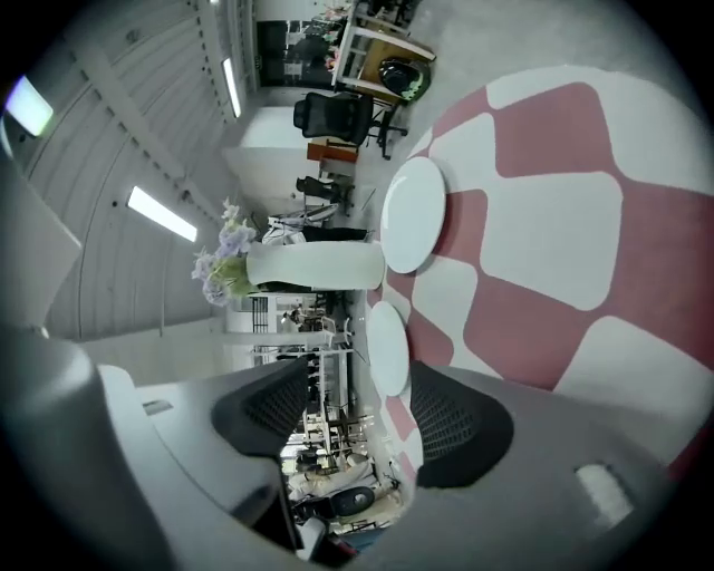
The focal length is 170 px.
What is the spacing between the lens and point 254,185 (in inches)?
137.32

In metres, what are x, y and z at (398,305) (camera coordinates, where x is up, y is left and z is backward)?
(-0.036, -0.060, -0.243)

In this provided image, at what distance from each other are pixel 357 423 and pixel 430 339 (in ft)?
11.579

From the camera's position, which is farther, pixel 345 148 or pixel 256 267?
pixel 345 148

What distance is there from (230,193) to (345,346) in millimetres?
4314

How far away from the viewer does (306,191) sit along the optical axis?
2.800m

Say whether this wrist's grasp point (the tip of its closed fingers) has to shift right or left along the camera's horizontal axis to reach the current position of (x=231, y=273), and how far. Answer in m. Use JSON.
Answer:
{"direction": "left", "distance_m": 0.182}

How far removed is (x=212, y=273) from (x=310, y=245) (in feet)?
0.511

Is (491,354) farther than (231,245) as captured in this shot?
No

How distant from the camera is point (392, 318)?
25.6 centimetres

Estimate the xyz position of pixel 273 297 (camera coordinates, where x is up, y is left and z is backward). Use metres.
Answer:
(-0.540, 2.706, -5.114)

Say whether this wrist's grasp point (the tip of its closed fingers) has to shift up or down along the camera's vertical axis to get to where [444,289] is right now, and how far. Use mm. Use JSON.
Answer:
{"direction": "up", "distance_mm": 44}

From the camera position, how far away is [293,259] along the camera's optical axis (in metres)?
0.266

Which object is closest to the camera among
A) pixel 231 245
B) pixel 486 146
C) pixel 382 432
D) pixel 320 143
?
pixel 486 146

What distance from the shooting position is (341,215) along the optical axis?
3.783 metres

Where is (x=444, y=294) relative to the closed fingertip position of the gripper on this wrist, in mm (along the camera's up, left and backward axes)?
(39, -92, -49)

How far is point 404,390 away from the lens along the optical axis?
0.701 ft

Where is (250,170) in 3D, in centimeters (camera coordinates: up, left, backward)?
(246.7, 239.3, -300.2)

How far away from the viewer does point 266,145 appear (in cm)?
252.2

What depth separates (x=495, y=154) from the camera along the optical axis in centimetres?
8.9

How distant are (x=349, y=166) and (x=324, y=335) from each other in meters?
3.260

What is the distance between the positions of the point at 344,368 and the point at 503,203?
11.443ft

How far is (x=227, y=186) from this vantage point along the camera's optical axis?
2968mm

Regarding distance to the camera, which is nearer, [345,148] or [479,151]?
[479,151]

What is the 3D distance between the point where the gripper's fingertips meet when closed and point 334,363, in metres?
3.663

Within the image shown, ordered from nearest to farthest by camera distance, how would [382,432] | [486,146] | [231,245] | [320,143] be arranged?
[486,146], [231,245], [382,432], [320,143]

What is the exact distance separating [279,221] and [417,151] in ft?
6.551
